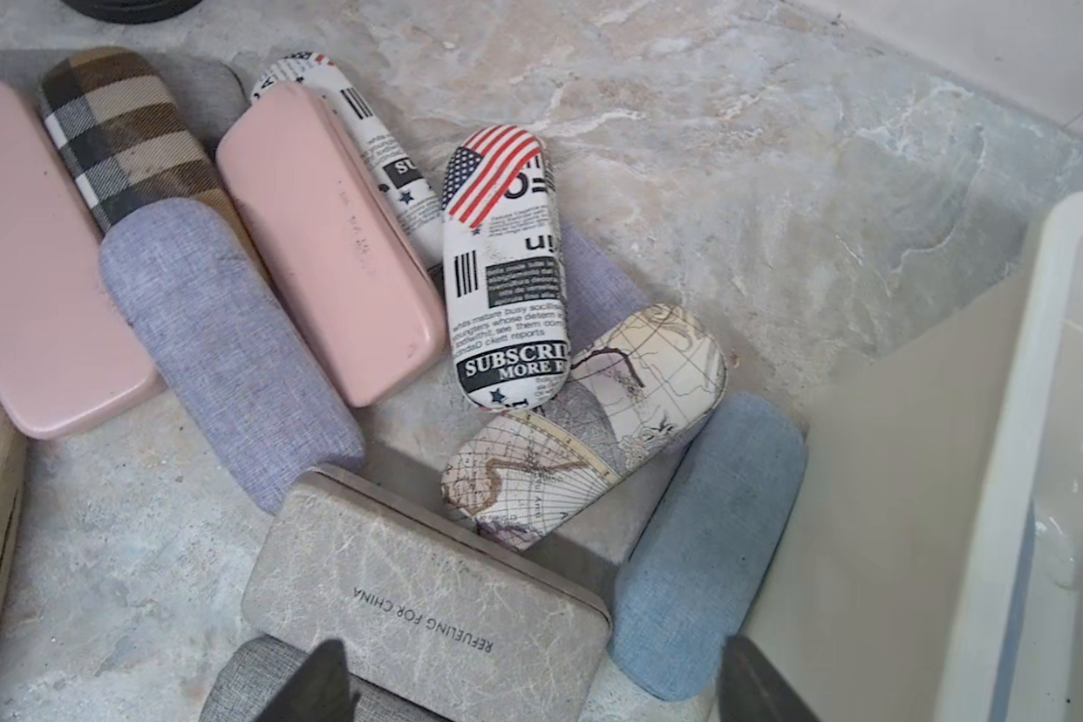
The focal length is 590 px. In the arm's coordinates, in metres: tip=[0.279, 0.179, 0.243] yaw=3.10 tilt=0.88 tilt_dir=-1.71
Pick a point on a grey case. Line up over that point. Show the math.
Grey case: pixel (423, 618)
Where the gripper would land: (478, 624)
Gap right in the image ≈ -0.024 m
Gap up in the image ≈ 0.002 m
Image right, in the arm's axes = (cos(yaw), sin(yaw)) = (cos(3.10), sin(3.10)) = (-0.999, 0.042)
Image up, in the arm's axes = (-sin(yaw), cos(yaw)) = (-0.042, -0.999)
Move = gap right · image right + gap up · image up = -0.024 · (-0.999, 0.042) + 0.002 · (-0.042, -0.999) = (0.024, -0.003) m
Goal = tip + move = (0.279, 0.179) + (0.024, -0.003) = (0.303, 0.176) m
Length of the move = √(0.024² + (-0.003)²) = 0.024 m
Lined up before the move (within 0.02 m)? 0.024 ≥ 0.02, so no
